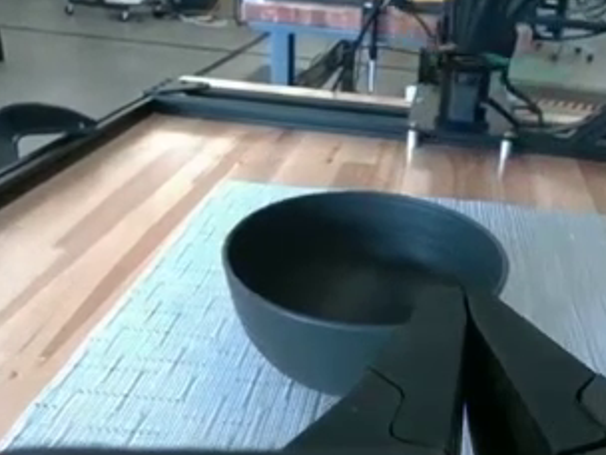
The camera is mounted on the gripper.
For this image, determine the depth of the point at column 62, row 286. Approximately 46.3 cm
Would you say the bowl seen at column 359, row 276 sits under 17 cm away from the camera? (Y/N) N
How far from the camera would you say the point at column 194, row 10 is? Approximately 493.1 cm
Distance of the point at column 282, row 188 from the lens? Approximately 61.7 cm
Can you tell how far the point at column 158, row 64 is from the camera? Approximately 408.3 cm
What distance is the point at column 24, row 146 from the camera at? Approximately 67.2 cm
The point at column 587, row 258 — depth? Approximately 49.5 cm
